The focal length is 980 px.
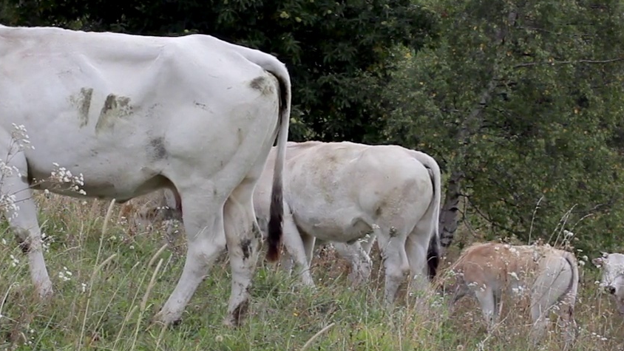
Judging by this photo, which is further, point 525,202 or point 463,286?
point 525,202

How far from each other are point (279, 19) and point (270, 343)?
10220mm

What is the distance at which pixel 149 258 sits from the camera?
25.2ft

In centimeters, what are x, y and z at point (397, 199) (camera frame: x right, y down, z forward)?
(89, 25, 1020)

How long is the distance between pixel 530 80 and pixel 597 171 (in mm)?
2246

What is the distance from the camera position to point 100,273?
6334mm

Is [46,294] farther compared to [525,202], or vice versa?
[525,202]

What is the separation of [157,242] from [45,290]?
3.19m

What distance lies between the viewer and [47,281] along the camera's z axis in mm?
5758

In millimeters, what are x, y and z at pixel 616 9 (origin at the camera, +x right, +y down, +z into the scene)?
(5926, -3239, 19263)

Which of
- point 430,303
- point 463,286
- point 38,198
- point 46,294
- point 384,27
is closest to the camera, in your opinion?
point 46,294

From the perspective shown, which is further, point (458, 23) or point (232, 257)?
point (458, 23)

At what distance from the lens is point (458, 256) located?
1805cm

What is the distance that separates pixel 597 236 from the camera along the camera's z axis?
19202 millimetres

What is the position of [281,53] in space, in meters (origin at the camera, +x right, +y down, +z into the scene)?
(-0.49, -1.95, 15.61)

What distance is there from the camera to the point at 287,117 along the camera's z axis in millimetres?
6582

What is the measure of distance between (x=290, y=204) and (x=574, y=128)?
376 inches

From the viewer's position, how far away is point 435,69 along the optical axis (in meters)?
18.9

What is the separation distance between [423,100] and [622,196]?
4952 millimetres

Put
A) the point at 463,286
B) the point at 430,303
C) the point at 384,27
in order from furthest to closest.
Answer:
the point at 384,27, the point at 463,286, the point at 430,303

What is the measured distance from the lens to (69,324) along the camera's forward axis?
16.6ft

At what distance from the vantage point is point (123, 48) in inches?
242

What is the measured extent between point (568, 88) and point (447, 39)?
255 centimetres
